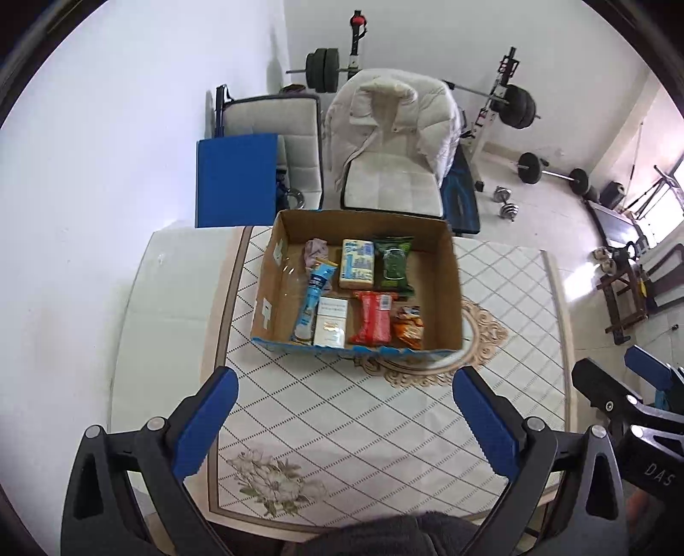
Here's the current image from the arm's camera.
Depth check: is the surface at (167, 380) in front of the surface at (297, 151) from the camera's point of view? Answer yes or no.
Yes

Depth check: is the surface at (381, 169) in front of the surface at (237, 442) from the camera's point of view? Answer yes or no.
No

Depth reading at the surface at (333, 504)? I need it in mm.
About 363 millimeters

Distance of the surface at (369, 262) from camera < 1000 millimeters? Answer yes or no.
Yes

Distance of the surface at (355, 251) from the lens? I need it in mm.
About 511 millimeters

